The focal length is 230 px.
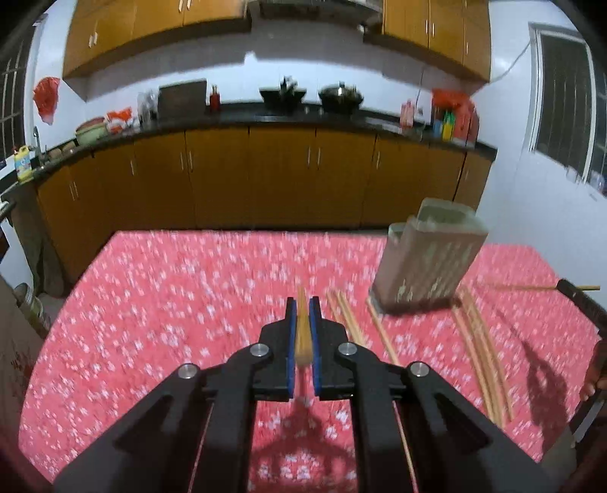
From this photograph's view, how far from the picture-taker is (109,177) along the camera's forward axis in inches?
43.78

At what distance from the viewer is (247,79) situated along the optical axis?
4.542ft

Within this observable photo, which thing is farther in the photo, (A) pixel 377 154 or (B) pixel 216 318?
(A) pixel 377 154

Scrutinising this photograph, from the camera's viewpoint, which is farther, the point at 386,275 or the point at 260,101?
the point at 260,101

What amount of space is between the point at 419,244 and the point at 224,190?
1307 millimetres

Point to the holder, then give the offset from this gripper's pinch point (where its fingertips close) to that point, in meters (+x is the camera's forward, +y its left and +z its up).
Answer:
(429, 262), offset (0.111, -0.147, 0.018)

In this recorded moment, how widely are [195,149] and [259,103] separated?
692 millimetres

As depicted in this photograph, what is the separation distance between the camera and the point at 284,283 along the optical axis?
1.083ft

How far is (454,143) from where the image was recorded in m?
1.297

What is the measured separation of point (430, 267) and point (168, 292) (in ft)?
1.147

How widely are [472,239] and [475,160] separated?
175.0 centimetres

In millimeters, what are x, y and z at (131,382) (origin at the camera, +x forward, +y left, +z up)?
(172, 188, -149)

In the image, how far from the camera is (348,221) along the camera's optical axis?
1578 mm

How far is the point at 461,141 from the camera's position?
57.45 inches

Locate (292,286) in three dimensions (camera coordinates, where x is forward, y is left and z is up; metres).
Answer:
(0.327, 0.014, -0.056)

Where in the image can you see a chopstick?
[302,334]

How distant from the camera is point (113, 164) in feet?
3.502

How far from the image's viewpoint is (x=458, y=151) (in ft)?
4.315

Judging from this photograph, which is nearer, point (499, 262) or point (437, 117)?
point (499, 262)

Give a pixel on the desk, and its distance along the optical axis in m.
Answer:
(171, 303), 0.274 m
